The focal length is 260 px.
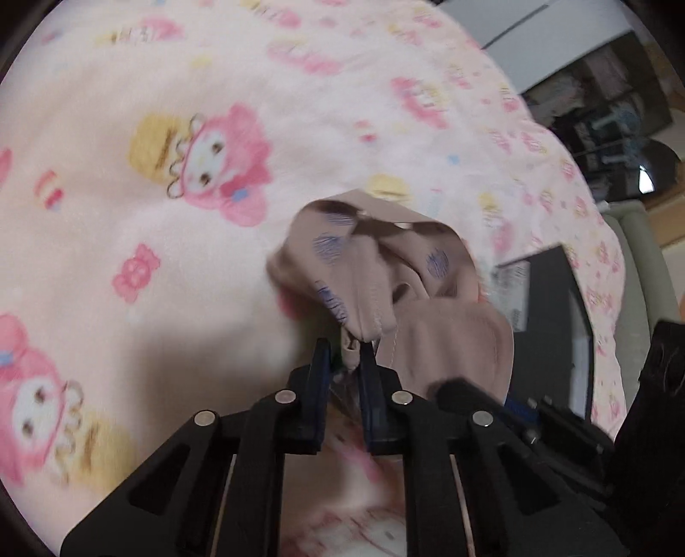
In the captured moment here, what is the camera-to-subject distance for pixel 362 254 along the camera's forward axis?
0.126 metres

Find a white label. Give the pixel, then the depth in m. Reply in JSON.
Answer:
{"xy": [514, 294], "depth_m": 0.266}

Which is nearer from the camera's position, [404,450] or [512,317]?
[404,450]

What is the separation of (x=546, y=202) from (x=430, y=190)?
59.9cm

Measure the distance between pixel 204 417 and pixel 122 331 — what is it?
7.5cm

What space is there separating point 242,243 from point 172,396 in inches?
3.72

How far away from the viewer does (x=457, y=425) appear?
6.5cm

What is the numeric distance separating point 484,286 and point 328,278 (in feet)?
0.802

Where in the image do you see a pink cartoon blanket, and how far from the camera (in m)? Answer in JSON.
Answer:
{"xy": [171, 107], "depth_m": 0.117}

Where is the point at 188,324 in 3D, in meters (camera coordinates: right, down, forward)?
(-0.078, 0.023, 0.118)

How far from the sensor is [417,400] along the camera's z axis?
76mm

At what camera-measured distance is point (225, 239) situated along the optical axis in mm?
141

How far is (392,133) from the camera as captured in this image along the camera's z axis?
0.243 m

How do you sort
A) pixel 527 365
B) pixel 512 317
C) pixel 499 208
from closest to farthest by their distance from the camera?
pixel 527 365 < pixel 512 317 < pixel 499 208

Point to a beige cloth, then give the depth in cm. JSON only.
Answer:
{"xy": [377, 266], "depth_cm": 12.7}

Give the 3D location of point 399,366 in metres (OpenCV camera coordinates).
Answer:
(0.027, 0.040, 0.116)

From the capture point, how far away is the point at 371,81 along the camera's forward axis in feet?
0.783

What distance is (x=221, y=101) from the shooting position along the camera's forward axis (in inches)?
5.40

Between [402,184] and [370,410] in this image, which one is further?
[402,184]

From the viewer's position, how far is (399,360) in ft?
0.385
